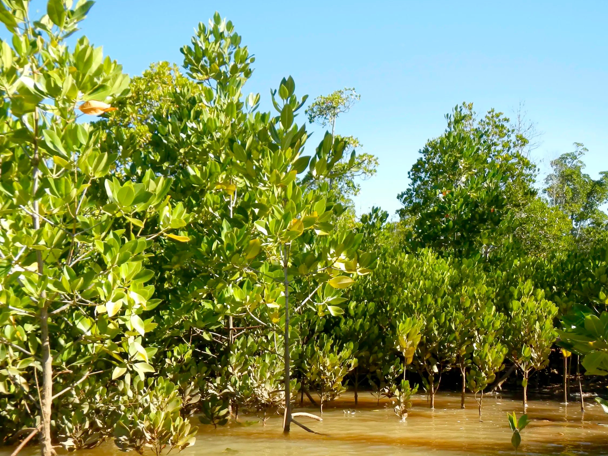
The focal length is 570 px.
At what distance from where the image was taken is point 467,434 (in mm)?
7323

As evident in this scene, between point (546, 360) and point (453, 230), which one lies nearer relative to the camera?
point (546, 360)

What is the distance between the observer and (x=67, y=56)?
15.8 feet

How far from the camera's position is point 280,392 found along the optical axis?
7.96 metres

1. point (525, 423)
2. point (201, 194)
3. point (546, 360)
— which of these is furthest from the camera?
point (546, 360)

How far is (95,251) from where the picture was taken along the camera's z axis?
5.45 metres

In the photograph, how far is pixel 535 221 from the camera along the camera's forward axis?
18.4m

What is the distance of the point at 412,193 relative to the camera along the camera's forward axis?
15535 millimetres

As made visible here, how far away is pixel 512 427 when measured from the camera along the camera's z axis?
14.3 ft

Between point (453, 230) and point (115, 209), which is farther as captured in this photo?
point (453, 230)

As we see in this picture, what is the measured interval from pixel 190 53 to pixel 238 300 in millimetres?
3609

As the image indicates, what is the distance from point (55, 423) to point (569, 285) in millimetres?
9596

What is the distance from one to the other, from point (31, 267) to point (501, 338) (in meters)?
7.72

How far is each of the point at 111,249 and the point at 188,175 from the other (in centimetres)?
275

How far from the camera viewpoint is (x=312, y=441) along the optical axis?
672 centimetres

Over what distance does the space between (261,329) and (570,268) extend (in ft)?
23.2

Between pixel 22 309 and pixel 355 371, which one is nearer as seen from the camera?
pixel 22 309

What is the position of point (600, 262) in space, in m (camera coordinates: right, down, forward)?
(4.98, 0.58, 9.47)

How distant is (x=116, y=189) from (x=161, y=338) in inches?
114

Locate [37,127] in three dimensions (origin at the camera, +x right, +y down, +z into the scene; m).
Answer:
(-2.16, -0.81, 4.75)

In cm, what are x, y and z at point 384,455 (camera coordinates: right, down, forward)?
(87, 243, 606)

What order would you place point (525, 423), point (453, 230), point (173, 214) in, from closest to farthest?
point (525, 423)
point (173, 214)
point (453, 230)

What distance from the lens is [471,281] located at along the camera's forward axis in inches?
424
